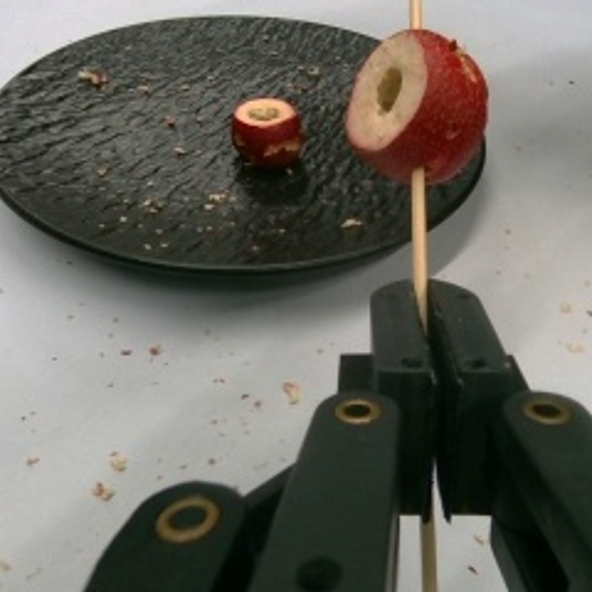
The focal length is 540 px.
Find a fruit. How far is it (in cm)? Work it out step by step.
Position in the image: (418, 109)
Edge pixels: (395, 179), (442, 39)
Span in pixels = √((442 - 395)² + (179 - 39)²) = 148 px
Real span ≈ 2.7 cm
Depth = focal length × real span / span in pixels = 540 × 2.7 / 148 = 9.9 cm
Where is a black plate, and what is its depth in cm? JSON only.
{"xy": [109, 156], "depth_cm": 21.8}
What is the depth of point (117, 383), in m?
0.16
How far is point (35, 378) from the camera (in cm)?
15.9
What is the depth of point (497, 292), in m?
0.21
